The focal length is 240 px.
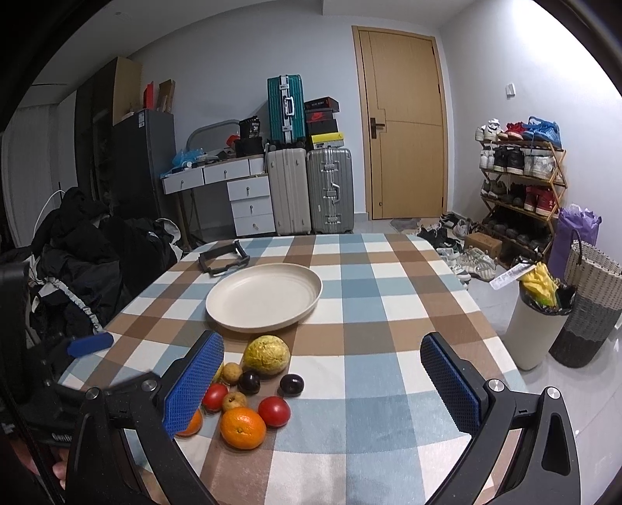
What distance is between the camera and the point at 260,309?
37.3cm

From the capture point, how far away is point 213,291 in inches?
15.29

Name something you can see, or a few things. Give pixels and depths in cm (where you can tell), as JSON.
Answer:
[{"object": "empty cream plate", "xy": [264, 297], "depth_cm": 40.2}, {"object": "white bin", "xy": [535, 330]}, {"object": "woven basket", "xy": [591, 307]}]

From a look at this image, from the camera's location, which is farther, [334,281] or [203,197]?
[203,197]

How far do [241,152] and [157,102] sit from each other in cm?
137.1

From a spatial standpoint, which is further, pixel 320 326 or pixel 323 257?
pixel 323 257

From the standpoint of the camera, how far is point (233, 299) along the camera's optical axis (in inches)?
15.73

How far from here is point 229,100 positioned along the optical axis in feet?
5.811

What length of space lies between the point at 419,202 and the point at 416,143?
0.644 metres

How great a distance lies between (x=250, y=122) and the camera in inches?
60.83

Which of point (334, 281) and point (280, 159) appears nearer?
point (334, 281)

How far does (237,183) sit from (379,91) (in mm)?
1620

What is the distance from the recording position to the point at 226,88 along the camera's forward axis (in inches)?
67.14

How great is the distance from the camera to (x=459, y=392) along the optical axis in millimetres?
69

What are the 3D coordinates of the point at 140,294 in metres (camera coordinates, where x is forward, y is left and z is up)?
(0.437, 0.425, -0.060)

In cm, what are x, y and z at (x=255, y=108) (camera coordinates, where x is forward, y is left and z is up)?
(183.5, 64.0, 153.7)

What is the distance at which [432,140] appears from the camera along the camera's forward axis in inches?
79.81

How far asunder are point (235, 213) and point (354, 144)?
50.48 inches
